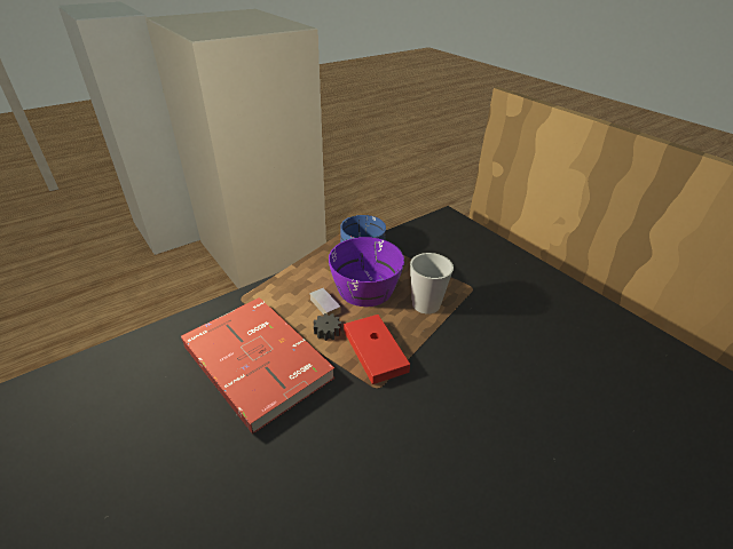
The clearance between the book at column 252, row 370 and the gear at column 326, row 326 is 1.3 inches.
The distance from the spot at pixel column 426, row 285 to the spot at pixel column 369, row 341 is 5.9 inches.
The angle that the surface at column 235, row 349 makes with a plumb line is 90°.
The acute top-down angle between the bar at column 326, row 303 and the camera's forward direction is 36°.
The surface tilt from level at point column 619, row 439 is 0°.
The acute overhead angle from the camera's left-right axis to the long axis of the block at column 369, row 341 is 67°.
